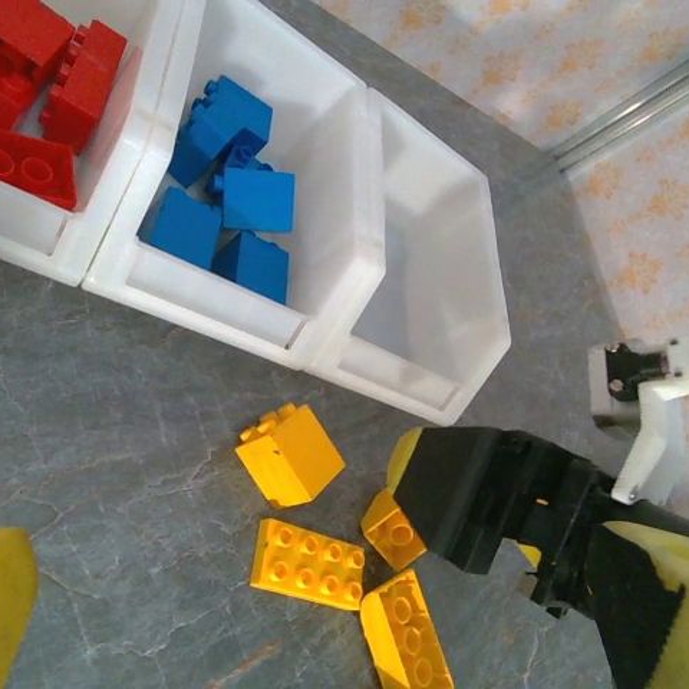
Toward the blue lego at pixel <251, 261>: must the red lego at pixel <38, 165> shift left or right in the frame? right
Someone wants to drag the red lego at pixel <38, 165> to the yellow toy brick at pixel <299, 563>. Do they drag it right or left in the picture? right
When the red lego at pixel <38, 165> is moved to the yellow toy brick at pixel <299, 563>, is the motion up or down in the image? down
In terms of width, is the yellow toy brick at pixel <299, 563> larger than 1.3 centimeters? yes
